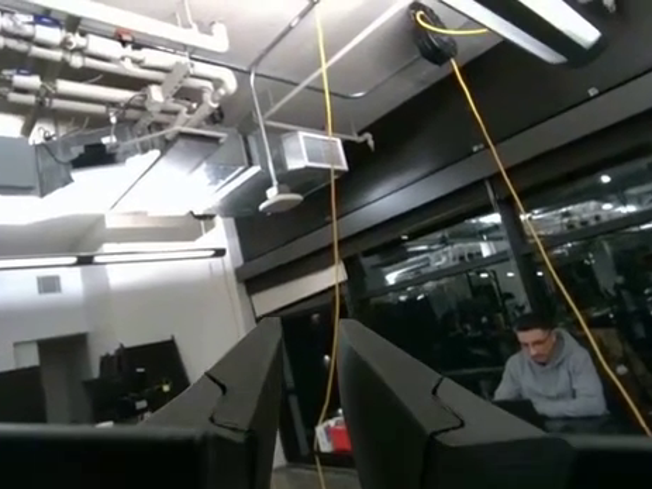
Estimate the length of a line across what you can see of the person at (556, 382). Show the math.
Real size ≈ 41.5 cm
Endpoints: (546, 416), (571, 337)
Apparent size = √((571 - 546)² + (416 - 337)²) = 83 px
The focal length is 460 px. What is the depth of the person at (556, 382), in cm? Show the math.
Distance = focal length · real size / apparent size = 460 · 41.5 / 83 = 230.0 cm
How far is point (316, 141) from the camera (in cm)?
363.2
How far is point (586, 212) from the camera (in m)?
3.067
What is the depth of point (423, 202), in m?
3.654
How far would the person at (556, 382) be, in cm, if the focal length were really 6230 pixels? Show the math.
Distance = focal length · real size / apparent size = 6230 · 41.5 / 83 = 3115.0 cm
